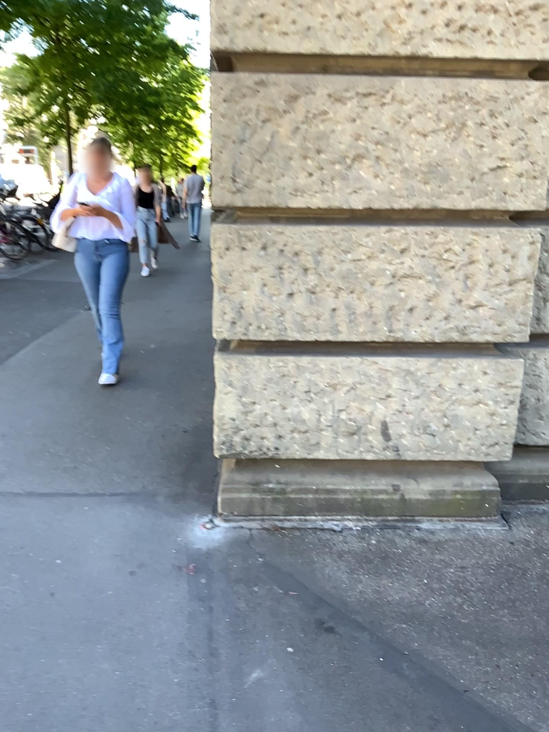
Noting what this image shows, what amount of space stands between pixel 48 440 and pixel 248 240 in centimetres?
180

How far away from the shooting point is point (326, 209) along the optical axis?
227 centimetres

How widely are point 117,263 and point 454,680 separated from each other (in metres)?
3.45

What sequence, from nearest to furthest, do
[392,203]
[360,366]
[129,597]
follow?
[129,597] → [392,203] → [360,366]

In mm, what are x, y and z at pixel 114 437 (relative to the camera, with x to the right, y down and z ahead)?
(-901, 411, 3424)

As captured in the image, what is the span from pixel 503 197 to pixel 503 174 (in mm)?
82

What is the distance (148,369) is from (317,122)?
2837 mm

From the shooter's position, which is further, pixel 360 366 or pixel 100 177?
pixel 100 177

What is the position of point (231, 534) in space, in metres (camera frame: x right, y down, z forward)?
(-0.18, 0.70, 2.51)

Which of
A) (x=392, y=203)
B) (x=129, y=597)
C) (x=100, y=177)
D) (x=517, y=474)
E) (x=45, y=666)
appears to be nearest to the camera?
(x=45, y=666)

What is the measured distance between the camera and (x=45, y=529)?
2518 mm

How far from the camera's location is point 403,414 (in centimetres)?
251

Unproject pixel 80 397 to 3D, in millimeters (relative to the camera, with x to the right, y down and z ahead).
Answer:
(-1278, 220, 4004)

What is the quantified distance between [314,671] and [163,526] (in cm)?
98

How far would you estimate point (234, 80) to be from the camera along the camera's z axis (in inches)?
84.0

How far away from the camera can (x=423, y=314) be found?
239cm

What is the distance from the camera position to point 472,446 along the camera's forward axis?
8.39ft

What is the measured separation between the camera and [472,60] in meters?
2.14

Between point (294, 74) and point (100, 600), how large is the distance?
1943 millimetres

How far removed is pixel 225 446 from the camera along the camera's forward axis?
8.26ft

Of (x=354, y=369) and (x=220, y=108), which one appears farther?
(x=354, y=369)

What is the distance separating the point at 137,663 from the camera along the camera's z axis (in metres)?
1.83

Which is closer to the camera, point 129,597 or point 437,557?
point 129,597
